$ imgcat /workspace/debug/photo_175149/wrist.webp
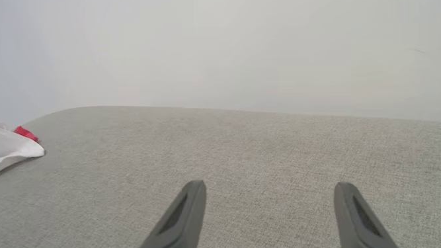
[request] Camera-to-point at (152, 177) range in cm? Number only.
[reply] 30.1
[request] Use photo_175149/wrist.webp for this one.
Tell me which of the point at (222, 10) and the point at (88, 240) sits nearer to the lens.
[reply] point at (88, 240)
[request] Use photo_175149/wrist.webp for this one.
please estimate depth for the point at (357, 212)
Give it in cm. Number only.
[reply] 9.1
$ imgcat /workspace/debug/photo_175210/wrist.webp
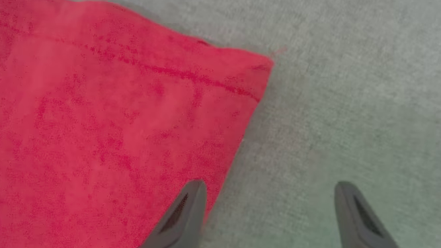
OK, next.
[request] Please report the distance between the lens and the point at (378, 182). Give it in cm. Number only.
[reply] 13.5
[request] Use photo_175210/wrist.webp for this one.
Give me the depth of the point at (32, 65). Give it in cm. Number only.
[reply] 14.3
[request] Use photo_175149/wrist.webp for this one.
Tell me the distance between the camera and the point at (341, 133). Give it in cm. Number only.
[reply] 30.0
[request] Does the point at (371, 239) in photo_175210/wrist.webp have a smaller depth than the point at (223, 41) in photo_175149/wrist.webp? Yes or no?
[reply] yes
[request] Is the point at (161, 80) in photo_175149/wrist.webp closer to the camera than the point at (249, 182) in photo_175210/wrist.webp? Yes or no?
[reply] no
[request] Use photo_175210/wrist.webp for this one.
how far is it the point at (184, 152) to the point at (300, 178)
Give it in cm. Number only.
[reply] 5.0
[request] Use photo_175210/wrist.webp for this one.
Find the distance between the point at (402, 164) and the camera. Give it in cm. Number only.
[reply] 13.7
